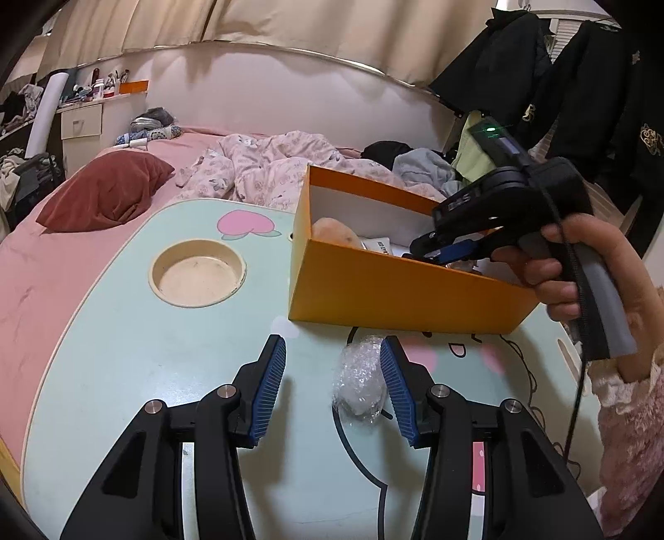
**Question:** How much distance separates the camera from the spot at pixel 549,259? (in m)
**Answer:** Its depth is about 0.131 m.

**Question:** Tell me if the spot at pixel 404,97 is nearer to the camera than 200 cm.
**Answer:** Yes.

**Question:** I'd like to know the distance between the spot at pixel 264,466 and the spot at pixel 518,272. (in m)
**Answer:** The distance is about 0.219 m.

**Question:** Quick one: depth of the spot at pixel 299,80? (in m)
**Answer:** About 1.054 m.

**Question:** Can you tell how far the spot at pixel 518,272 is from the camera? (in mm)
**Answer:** 166 mm or so.

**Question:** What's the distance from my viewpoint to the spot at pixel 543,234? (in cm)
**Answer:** 13.0 cm, roughly.

